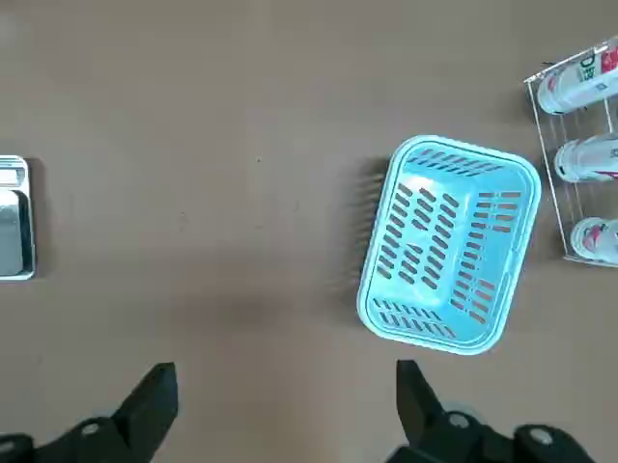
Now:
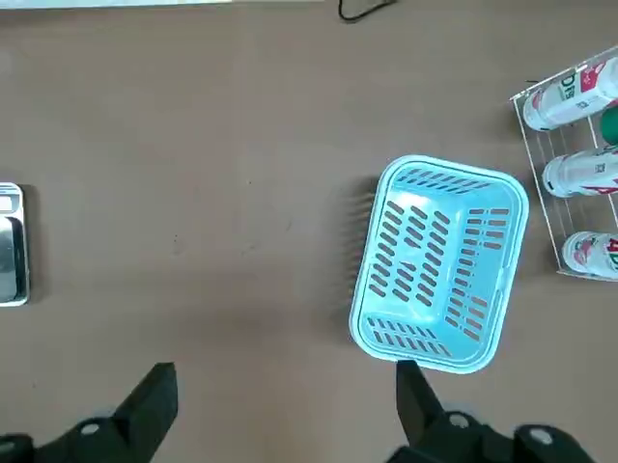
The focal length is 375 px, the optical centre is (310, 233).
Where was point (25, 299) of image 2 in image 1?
[30, 274]
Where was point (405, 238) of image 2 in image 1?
[412, 220]
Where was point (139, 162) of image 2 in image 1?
[146, 138]
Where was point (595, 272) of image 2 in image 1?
[603, 258]
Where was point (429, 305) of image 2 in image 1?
[434, 288]
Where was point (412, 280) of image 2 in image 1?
[418, 262]
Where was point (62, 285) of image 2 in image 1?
[68, 260]
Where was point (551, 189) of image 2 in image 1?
[563, 174]
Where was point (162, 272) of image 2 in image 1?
[168, 250]
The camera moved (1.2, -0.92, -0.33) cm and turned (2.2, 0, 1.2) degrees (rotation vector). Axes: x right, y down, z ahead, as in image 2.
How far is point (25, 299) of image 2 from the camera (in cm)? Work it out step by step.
In image 1: (30, 274)
Lens distortion: small
Corrected for the turn = (30, 274) rotated by (-2.2, 0, -1.2) degrees = (30, 295)
Disparity in x = 30 - 25 = 5 px, too small to triangulate
Depth by eye ~ 62.9 cm
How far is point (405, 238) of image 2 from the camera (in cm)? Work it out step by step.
In image 1: (412, 220)
Lens distortion: small
Corrected for the turn = (412, 220) rotated by (-2.2, 0, -1.2) degrees = (412, 232)
Disparity in x = 412 - 405 = 7 px, too small to triangulate
Depth by eye ~ 63.4 cm
